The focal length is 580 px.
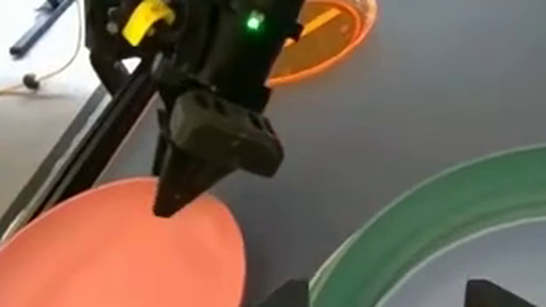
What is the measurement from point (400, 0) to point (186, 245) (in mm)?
296

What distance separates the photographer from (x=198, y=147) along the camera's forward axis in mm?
282

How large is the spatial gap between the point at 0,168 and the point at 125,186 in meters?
2.008

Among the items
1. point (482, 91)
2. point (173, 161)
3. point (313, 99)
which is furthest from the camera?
point (313, 99)

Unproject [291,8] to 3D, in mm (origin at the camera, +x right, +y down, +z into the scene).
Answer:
(10, -74, 306)

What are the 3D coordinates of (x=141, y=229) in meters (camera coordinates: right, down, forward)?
(-0.089, 0.053, 0.405)

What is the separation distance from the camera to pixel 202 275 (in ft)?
1.189

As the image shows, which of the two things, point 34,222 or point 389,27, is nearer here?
point 34,222

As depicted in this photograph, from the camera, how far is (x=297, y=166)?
0.414 m

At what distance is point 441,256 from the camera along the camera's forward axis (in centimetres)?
30.1

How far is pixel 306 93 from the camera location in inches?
18.52

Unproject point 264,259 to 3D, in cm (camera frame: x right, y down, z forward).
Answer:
(-0.5, 6.7, 36.2)

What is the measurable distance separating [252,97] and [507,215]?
150 millimetres

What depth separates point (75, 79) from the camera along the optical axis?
8.128ft

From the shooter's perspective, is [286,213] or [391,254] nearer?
[391,254]

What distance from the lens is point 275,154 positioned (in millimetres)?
291

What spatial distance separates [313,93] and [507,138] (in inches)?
6.33

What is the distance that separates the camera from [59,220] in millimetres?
412

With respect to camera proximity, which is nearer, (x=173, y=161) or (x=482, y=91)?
(x=173, y=161)

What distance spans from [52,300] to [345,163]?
21.5 cm

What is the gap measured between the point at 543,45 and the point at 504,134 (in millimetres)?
99

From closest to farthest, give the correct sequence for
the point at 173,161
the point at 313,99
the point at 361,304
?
the point at 361,304, the point at 173,161, the point at 313,99

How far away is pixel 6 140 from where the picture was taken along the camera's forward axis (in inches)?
92.11
